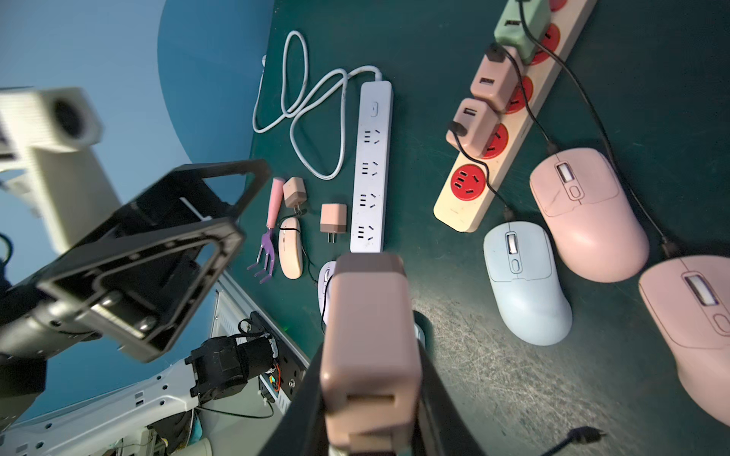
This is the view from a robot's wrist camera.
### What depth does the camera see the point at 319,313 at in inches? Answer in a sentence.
From the lens, the point at 319,313 is about 18.0 inches away.

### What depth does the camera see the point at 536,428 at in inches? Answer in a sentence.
From the lens, the point at 536,428 is about 9.8 inches away.

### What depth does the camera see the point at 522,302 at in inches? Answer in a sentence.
From the lens, the point at 522,302 is about 9.2 inches away.

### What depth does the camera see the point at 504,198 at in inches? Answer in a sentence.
From the lens, the point at 504,198 is about 11.1 inches away.

